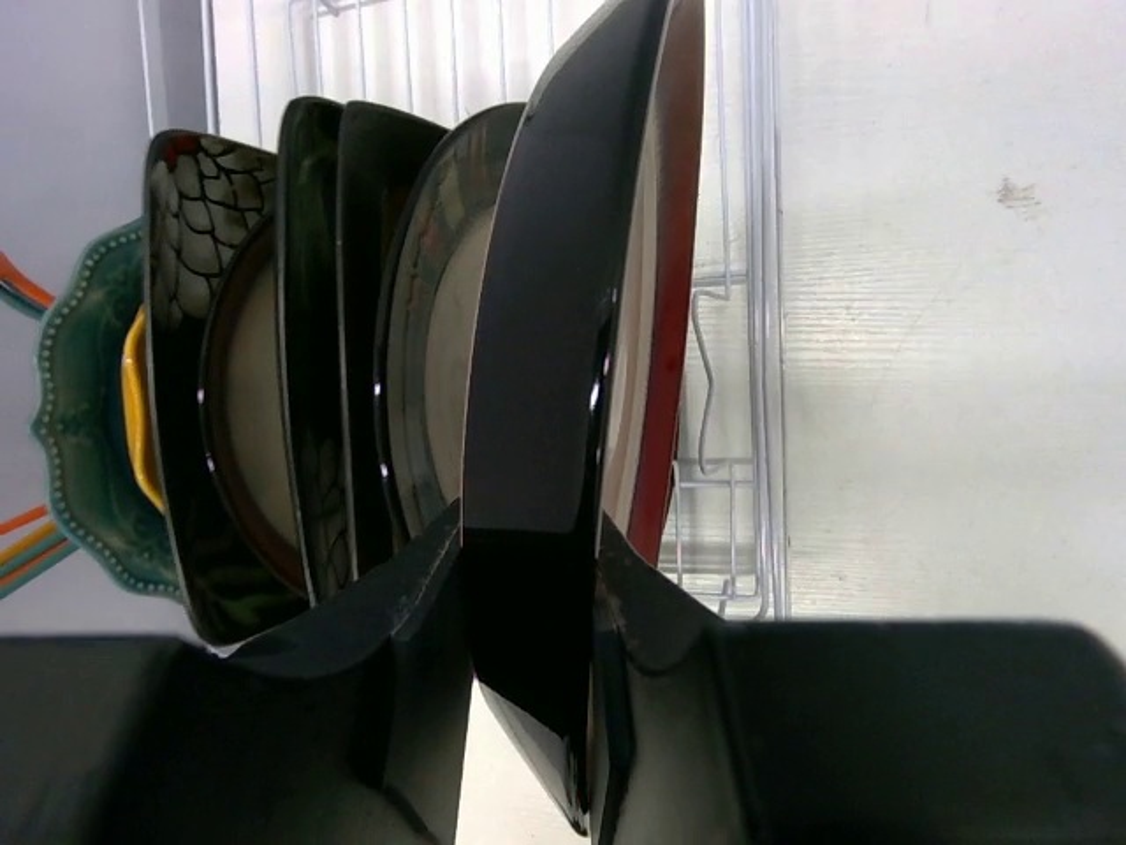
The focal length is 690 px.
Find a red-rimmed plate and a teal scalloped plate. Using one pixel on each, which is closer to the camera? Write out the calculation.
Red-rimmed plate: at (555, 352), depth ≈ 10.3 cm
Teal scalloped plate: at (80, 425), depth ≈ 28.2 cm
Compare the depths: 10.3 < 28.2
Closer: red-rimmed plate
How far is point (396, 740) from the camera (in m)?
0.07
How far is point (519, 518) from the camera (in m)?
0.11
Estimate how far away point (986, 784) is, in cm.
2.9
